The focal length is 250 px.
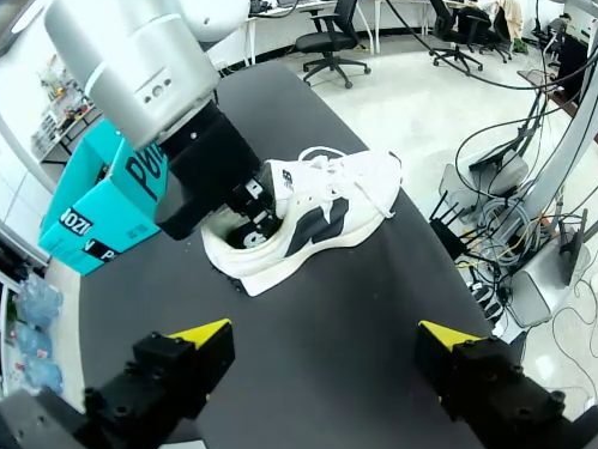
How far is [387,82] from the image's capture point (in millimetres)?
1956

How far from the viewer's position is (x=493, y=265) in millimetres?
801

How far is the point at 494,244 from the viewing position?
32.38 inches

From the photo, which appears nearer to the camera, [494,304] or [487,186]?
[494,304]

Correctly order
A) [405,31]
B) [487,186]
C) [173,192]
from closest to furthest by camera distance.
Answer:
[173,192]
[487,186]
[405,31]

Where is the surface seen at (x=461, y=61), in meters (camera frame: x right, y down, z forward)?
(1.718, -1.838, 1.904)

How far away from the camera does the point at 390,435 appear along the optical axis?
0.20 m

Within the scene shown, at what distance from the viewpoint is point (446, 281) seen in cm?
28.0

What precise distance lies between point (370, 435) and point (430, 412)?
75mm

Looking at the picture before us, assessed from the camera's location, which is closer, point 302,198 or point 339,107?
point 302,198

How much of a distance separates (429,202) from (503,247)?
1.354ft

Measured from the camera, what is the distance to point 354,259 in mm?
326

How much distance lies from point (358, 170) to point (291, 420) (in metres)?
0.32

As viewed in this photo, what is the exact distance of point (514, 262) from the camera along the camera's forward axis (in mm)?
731

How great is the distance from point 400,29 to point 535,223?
3.66 m

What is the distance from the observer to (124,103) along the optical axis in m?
0.14

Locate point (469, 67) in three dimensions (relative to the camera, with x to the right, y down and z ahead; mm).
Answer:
(1928, -1901, 2032)

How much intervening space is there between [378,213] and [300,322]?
0.17 m

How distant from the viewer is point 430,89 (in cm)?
180.7

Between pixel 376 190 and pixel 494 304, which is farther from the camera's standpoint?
pixel 494 304

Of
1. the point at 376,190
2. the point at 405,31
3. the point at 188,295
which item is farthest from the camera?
the point at 405,31

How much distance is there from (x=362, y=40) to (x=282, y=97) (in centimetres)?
310.8

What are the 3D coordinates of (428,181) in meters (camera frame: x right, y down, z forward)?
(0.721, -0.252, 1.276)
